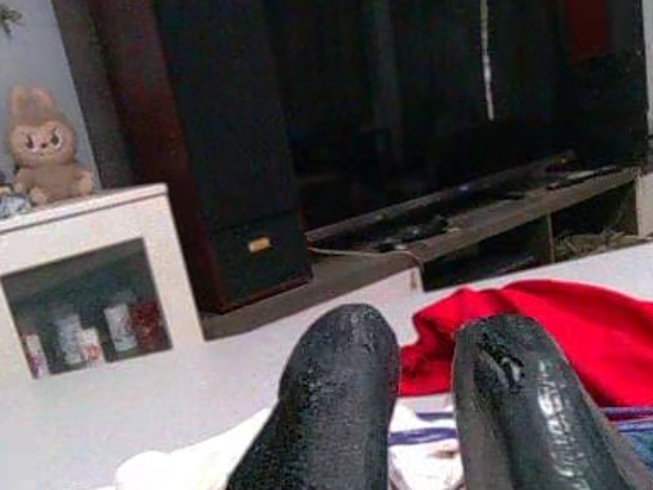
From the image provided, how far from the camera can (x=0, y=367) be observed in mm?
1101

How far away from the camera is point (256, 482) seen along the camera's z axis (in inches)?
2.60

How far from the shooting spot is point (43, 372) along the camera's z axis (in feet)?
3.973

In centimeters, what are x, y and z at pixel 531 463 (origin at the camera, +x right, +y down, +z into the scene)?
(2.0, 2.1, 6.4)

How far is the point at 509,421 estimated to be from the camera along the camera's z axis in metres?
0.070

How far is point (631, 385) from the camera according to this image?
478mm

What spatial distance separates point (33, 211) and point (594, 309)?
0.913 metres

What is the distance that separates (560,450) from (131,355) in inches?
52.30

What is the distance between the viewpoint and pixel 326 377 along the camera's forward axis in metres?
0.078

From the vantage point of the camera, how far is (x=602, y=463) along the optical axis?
63mm

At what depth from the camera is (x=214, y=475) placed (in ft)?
1.271

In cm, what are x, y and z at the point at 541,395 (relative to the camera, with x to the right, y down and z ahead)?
(2.3, 1.6, 7.1)

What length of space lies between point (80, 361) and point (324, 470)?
1277 mm

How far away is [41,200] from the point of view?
1398mm

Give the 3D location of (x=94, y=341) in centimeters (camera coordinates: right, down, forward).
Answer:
(-41.5, 17.5, 125.8)
